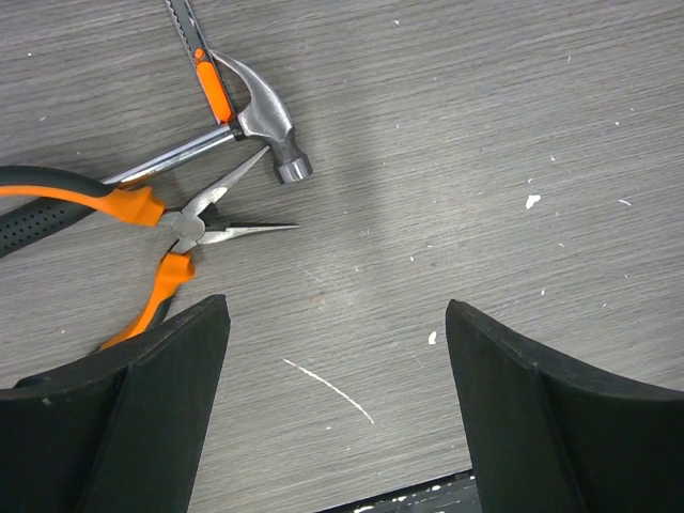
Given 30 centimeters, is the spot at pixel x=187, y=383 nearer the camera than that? yep
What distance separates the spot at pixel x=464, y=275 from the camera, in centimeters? 26.5
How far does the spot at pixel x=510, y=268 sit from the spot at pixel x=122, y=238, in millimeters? 234
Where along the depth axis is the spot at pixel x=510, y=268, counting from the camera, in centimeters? 26.9
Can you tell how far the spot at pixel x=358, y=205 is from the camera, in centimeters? 24.4
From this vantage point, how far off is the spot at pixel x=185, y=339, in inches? 4.2
